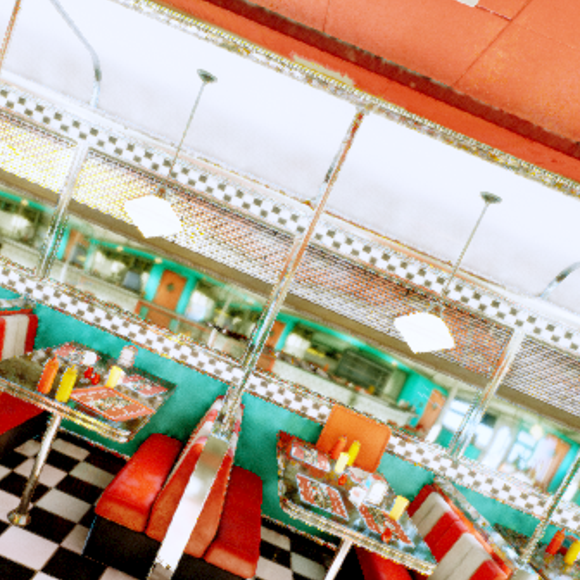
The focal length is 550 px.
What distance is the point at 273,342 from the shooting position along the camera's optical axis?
488 cm

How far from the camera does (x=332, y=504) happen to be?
3.44 meters

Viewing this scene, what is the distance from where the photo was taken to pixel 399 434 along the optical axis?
4.88 meters

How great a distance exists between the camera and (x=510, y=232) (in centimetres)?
452

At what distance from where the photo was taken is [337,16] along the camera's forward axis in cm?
273

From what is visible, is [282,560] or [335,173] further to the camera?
[282,560]

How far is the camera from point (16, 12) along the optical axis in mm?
3220

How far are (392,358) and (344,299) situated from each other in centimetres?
67

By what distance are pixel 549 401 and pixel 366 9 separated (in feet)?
12.1

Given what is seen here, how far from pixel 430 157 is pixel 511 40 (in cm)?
126

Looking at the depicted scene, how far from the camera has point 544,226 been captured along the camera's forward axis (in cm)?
407

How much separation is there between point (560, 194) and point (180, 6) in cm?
224

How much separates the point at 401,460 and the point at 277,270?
2010 millimetres

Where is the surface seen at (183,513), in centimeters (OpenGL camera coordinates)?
(-65, -137, -315)

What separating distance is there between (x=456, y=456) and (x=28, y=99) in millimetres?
4790

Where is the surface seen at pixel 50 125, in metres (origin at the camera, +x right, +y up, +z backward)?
(-2.04, 1.36, -4.76)

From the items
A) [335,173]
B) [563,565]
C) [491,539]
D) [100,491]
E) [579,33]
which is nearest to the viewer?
[579,33]

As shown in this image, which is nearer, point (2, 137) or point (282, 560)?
point (282, 560)

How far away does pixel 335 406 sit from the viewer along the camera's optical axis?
15.8ft

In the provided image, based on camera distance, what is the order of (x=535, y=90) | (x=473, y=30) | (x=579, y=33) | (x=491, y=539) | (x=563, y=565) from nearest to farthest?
1. (x=579, y=33)
2. (x=473, y=30)
3. (x=535, y=90)
4. (x=491, y=539)
5. (x=563, y=565)

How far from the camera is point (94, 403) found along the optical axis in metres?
3.33

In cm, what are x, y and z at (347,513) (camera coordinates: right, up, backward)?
(37, -144, -341)

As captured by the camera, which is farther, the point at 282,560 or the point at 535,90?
the point at 282,560
